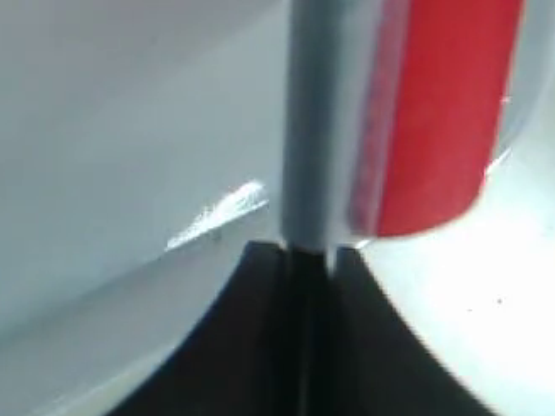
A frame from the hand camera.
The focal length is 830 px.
For this image, determine the depth of pixel (215, 283). (in centimetres) A rough figure will do. Reply in plain English.

Roughly 21cm.

Determine whether pixel (197, 175) is located at a distance greater than 30cm from the camera. Return a boolean.

false

Along the viewing direction, how far away is pixel (80, 131) (centimetres)? A rough figure will do. Reply in plain English.

It's about 16cm away.

Which is nearer to the camera, would you say: pixel (525, 48) or pixel (14, 301)? Reply in plain English.

It looks like pixel (14, 301) is nearer.

Find the depth of pixel (413, 388). (in centimetres) A rough figure will do. Reply in plain English.

It's about 8cm away.

distance from camera to pixel (239, 240) (centimetres)? A rough figure will do. Reply in plain English.

Approximately 21cm.

